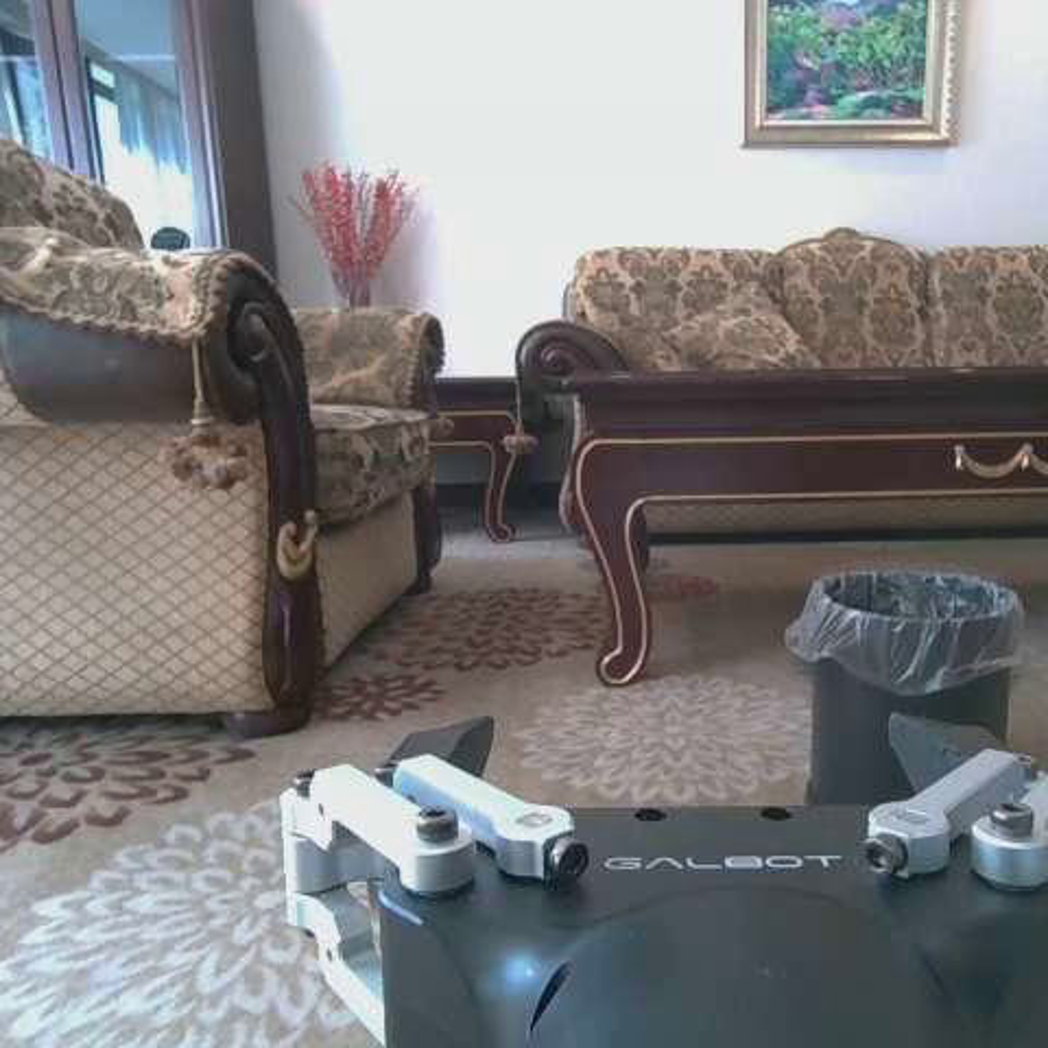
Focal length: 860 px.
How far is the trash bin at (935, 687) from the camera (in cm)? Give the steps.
Real size: about 20.0 cm
Edges: (813, 687), (1007, 687)
Size in the image = 1007 - 813 = 194 px
Distance = focal length * real size / size in the image = 860 * 20.0 / 194 = 88.7 cm
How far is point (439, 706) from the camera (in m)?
1.353
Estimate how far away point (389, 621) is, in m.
1.812
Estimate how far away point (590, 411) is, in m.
1.271
